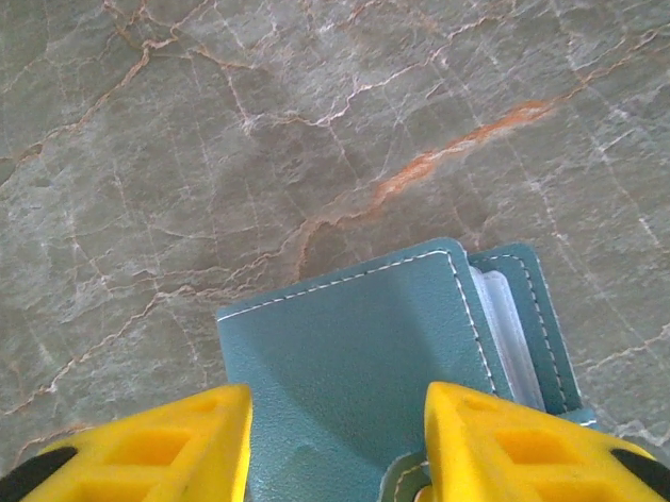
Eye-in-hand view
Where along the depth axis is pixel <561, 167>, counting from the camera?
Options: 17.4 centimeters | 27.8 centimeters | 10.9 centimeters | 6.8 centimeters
10.9 centimeters
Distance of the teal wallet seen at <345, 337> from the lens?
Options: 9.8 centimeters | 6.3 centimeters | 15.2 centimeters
9.8 centimeters
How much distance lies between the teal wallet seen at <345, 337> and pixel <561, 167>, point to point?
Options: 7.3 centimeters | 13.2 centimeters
7.3 centimeters
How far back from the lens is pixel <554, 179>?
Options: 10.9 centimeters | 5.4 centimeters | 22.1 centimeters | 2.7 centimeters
10.9 centimeters
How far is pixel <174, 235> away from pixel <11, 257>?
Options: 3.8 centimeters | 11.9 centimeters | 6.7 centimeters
6.7 centimeters
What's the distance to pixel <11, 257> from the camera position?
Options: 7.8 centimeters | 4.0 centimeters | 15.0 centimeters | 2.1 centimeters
15.0 centimeters
